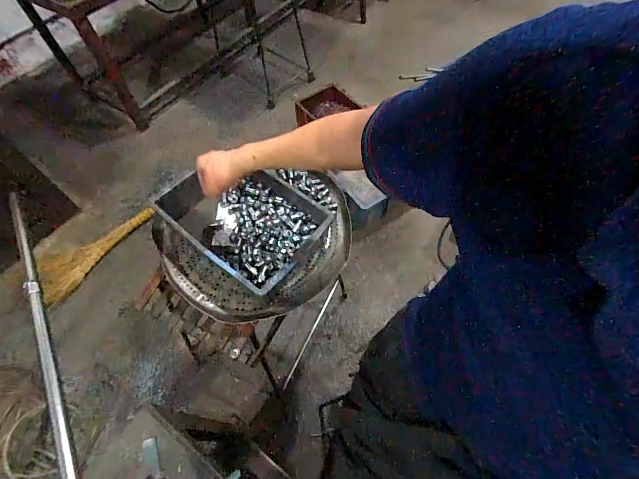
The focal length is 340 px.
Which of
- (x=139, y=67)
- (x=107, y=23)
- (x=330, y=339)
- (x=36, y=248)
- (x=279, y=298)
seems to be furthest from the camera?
(x=139, y=67)

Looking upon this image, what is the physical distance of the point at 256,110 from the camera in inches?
88.19

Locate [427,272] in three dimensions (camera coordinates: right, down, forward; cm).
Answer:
(43.2, 13.3, 136.9)

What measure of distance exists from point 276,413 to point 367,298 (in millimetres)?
531

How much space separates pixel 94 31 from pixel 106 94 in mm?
328

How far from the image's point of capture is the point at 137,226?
1.510 meters

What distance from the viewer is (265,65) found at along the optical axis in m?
2.287

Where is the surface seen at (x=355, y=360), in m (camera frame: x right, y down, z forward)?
(0.130, 0.435, 1.232)

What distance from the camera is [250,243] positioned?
0.627 m

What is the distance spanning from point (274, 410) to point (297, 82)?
1.928 metres

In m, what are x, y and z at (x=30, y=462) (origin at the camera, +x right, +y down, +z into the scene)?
(-0.901, 0.695, 1.065)

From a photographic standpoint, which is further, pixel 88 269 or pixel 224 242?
pixel 88 269

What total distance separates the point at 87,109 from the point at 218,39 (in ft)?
3.125

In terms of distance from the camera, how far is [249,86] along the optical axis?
7.026 feet

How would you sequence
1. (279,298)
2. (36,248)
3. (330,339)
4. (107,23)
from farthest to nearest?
(107,23) → (36,248) → (330,339) → (279,298)

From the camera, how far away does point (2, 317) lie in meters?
1.443

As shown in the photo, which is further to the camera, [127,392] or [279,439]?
[127,392]

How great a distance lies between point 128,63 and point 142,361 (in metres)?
1.670

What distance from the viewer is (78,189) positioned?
67.24 inches

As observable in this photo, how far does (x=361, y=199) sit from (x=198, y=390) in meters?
0.955

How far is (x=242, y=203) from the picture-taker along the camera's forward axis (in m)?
0.715

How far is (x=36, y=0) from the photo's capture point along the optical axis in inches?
59.92
